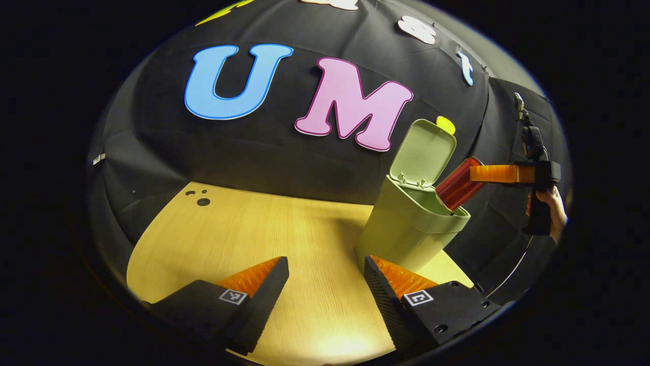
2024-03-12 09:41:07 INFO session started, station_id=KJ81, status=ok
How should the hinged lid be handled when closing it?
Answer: Make sure nothing is in the way, then lower it gently so the hinge isn't strained.
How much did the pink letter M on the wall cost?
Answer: Can't tell from the photo
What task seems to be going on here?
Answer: Putting a red object into a bin
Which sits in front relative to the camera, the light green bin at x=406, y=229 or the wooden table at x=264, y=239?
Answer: the light green bin
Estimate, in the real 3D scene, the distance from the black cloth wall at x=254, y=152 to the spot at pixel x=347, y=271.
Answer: 51.6 cm
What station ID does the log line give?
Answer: The log line gives the station ID as KJ81.
